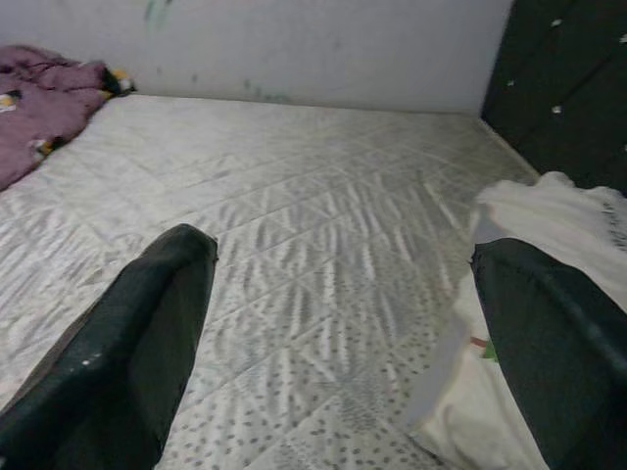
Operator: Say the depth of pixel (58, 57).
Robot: 134.3 centimeters.
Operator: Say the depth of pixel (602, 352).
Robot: 6.1 centimeters.
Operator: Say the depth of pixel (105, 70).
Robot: 130.4 centimeters.
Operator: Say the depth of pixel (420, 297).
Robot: 65.5 centimeters.
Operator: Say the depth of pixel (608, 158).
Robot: 82.8 centimeters.
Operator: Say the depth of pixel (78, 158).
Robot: 98.6 centimeters.
